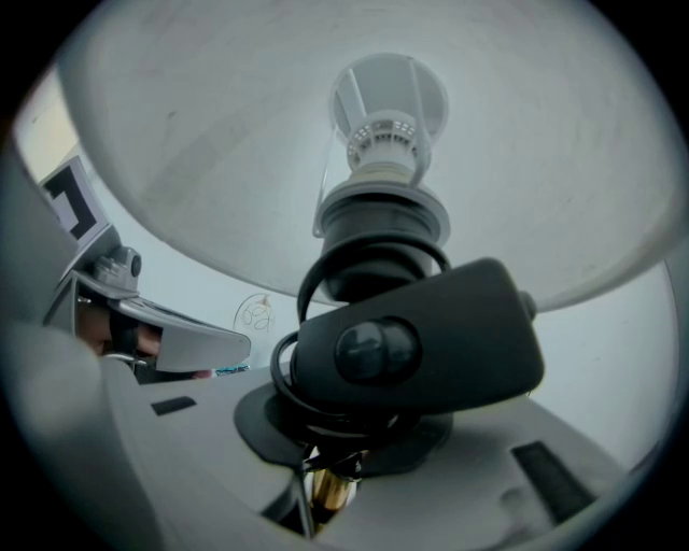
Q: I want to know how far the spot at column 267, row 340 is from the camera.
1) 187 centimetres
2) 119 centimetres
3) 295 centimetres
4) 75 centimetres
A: 4)
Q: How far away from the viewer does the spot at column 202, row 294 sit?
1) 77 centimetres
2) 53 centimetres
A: 2)
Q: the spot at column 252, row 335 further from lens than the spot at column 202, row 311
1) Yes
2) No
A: 1)
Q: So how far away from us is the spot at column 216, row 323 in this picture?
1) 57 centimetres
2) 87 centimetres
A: 1)
